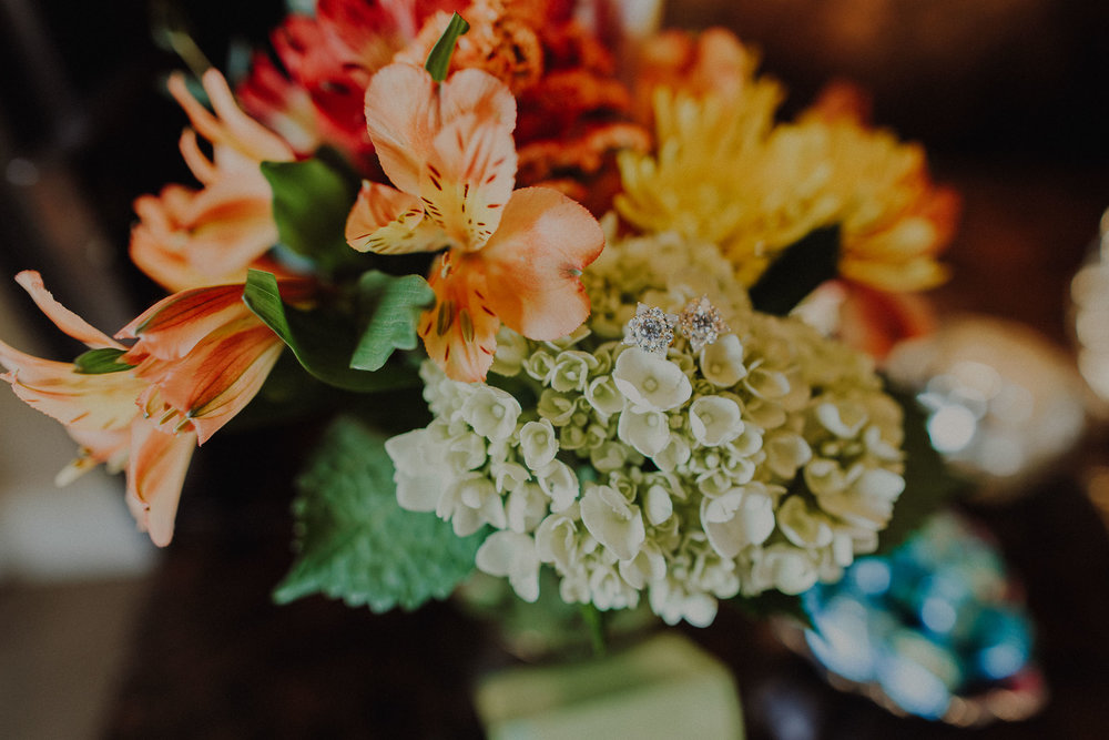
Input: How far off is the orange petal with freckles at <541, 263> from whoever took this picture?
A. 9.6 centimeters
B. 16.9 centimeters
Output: B. 16.9 centimeters
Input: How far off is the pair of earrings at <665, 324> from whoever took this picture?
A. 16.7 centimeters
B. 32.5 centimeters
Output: A. 16.7 centimeters
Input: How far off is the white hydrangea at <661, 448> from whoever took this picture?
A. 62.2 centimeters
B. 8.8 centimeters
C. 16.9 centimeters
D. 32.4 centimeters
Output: C. 16.9 centimeters
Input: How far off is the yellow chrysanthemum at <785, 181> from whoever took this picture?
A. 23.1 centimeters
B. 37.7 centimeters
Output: A. 23.1 centimeters
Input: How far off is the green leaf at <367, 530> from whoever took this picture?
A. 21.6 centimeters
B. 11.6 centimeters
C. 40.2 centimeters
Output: A. 21.6 centimeters
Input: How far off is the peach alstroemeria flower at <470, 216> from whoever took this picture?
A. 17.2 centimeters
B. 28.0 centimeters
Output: A. 17.2 centimeters
